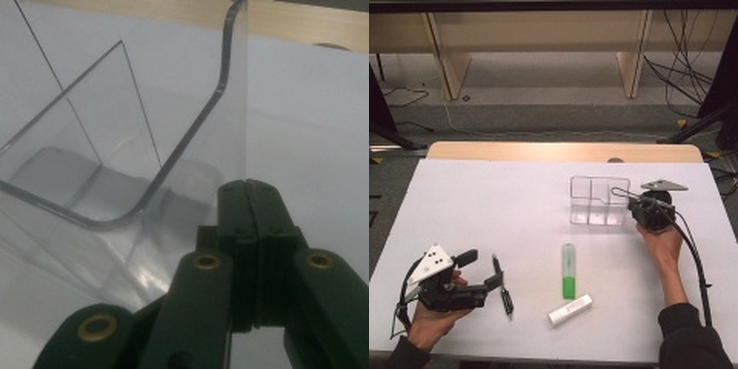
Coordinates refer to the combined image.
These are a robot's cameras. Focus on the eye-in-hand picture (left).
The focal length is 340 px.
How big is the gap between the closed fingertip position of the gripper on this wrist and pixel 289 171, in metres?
0.068

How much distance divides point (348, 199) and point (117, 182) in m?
0.117

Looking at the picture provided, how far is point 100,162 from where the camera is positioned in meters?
0.191

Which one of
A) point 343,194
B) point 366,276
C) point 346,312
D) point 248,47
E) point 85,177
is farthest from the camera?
point 248,47

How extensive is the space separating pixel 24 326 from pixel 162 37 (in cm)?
21.4

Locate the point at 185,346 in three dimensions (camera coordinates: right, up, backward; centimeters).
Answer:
(0.0, -2.3, -4.8)

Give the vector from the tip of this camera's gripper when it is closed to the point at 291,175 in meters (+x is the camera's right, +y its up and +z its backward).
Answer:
(0.035, 0.011, -0.055)

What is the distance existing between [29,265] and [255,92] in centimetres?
15.7

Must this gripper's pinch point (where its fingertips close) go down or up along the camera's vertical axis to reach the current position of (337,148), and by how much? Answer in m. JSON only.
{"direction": "up", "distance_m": 0.026}

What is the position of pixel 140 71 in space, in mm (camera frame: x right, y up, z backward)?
(-30, 79, -236)

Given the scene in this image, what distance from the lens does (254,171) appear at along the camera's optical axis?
0.171m

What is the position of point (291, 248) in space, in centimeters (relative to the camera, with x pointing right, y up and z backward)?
(2.4, -1.4, -7.3)

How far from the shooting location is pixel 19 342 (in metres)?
0.137

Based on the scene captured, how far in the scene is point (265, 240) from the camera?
7.3 centimetres

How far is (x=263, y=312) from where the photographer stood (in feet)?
0.245

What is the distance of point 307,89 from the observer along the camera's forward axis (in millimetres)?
204

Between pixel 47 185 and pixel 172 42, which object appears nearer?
pixel 47 185

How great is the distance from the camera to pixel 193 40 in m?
0.252

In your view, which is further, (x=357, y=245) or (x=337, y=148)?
(x=337, y=148)

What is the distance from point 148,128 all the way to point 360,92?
0.431 ft

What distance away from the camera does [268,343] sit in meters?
0.117

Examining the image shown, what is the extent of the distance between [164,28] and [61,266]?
0.672ft

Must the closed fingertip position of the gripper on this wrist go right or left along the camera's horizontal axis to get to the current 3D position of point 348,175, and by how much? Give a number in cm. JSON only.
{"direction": "right", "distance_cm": 6.3}

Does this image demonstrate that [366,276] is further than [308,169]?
No

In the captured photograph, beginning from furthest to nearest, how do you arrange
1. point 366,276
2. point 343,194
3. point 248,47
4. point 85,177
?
point 248,47 > point 85,177 > point 343,194 > point 366,276

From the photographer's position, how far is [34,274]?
0.154 metres
